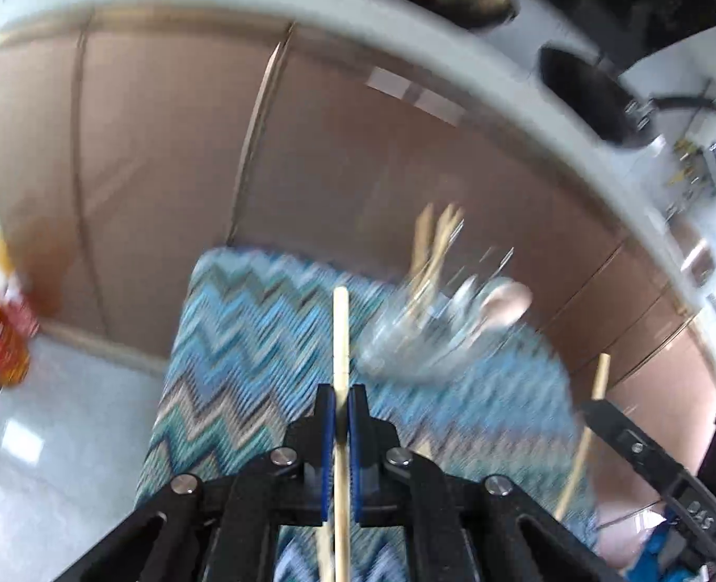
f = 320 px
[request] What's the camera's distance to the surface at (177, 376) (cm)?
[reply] Approximately 24.4 cm
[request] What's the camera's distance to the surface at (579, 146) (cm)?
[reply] Approximately 29.8 cm
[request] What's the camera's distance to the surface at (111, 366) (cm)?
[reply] Approximately 61.0 cm
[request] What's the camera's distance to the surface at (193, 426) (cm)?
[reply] Approximately 22.4 cm
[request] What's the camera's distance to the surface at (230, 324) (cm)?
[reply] Approximately 31.1 cm
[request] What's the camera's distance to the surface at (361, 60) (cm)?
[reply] Approximately 25.6 cm
